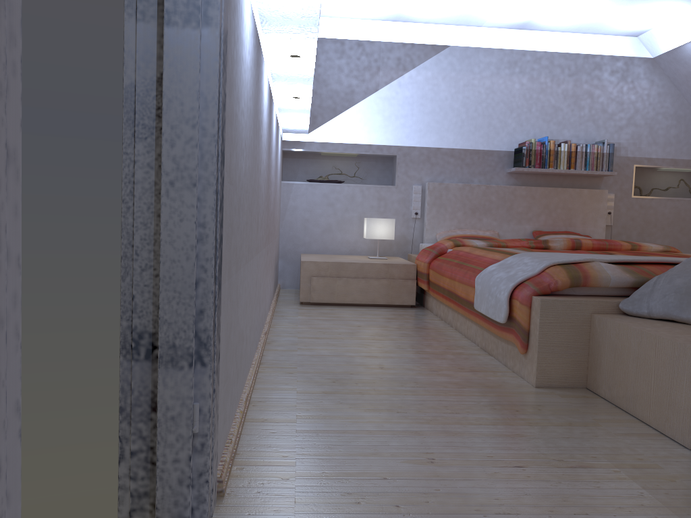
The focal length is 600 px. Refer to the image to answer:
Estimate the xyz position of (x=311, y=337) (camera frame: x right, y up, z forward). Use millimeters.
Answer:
(-183, -423, 3217)

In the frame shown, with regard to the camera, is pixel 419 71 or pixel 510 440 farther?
pixel 419 71

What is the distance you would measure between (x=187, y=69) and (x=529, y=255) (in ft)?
7.02

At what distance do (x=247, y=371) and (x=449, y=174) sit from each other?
11.9 feet

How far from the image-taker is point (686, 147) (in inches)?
217

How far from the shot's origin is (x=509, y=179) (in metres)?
5.41

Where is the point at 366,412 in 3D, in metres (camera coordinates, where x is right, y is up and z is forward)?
(0.07, -0.51, 2.00)

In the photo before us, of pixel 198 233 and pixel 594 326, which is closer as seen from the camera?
pixel 198 233

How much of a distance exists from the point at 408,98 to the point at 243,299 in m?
3.81

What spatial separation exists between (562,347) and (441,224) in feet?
9.75

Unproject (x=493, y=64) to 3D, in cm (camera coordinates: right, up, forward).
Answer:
(132, 173, 532)

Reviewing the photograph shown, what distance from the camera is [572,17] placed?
4.96 m

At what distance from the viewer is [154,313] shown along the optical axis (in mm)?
1226

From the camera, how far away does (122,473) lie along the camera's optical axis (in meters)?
1.25

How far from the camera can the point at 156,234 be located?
121cm

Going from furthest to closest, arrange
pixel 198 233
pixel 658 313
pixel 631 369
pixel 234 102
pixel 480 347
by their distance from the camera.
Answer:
pixel 480 347 > pixel 658 313 > pixel 631 369 > pixel 234 102 > pixel 198 233

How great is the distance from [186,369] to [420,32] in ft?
15.5

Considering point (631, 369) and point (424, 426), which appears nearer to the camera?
point (424, 426)

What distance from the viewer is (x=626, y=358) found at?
2.13 m

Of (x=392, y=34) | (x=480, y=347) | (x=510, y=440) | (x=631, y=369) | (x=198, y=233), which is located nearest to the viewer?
(x=198, y=233)

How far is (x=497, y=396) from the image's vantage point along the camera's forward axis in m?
2.24

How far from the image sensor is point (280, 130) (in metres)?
4.64

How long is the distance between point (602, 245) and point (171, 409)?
3.86m
